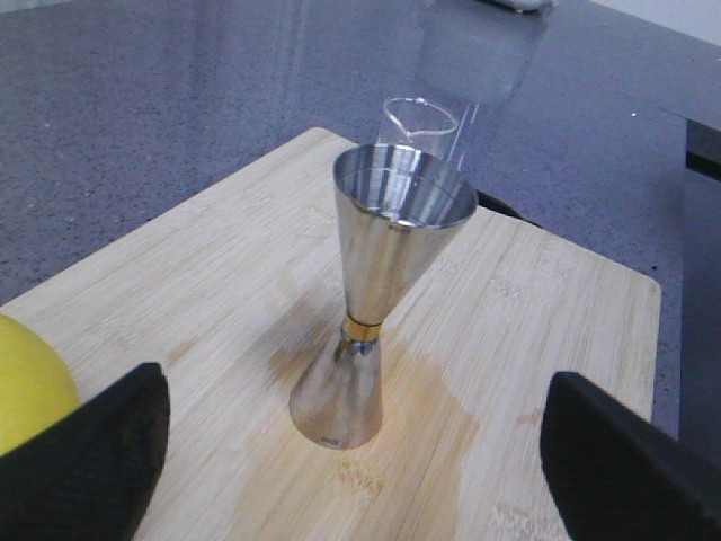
**Give me the range from the camera to the spot at (x=21, y=139).**
14.6 inches

**What depth would a depth sensor at the camera report for the spot at (x=439, y=472)?**
9.0 inches

**How far back from the lens is the spot at (x=254, y=364)?**
9.9 inches

**Does the gap between the lens and the spot at (x=205, y=78) exceed 12 inches? Write 1 for yes and 0 for no.**
1

**Determine whether the spot at (x=290, y=511) is positioned farther from the camera than the spot at (x=659, y=324). Write 1 for yes and 0 for no.**
0

**The spot at (x=249, y=256) closer than 22 inches to the lens? Write 1 for yes and 0 for no.**
1

**I want to know how far the spot at (x=659, y=324) is from the spot at (x=290, y=511).**
11.1 inches

